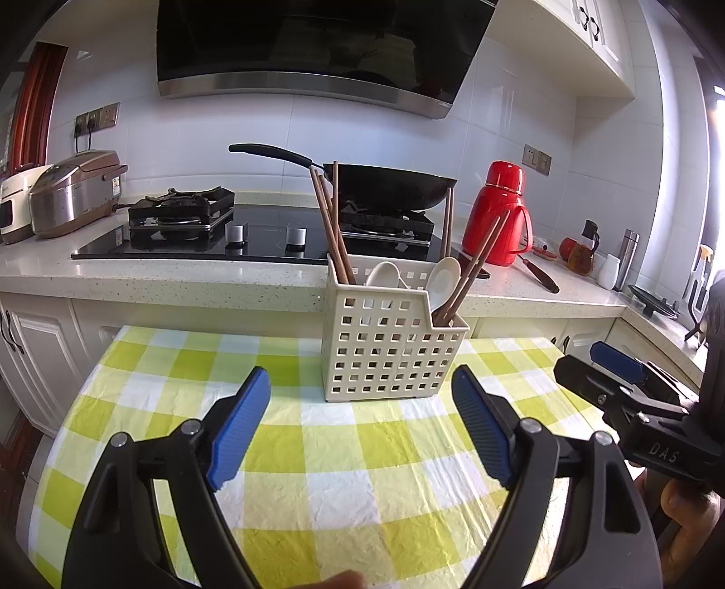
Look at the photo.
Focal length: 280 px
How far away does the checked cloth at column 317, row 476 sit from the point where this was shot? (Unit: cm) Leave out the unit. 21.4
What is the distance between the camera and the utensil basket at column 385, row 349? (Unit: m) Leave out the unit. 0.273
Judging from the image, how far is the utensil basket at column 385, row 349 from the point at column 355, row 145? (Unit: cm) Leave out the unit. 75.6
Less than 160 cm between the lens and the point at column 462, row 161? Yes
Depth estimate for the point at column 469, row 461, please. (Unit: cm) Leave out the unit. 24.5
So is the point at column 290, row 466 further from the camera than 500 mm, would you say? No
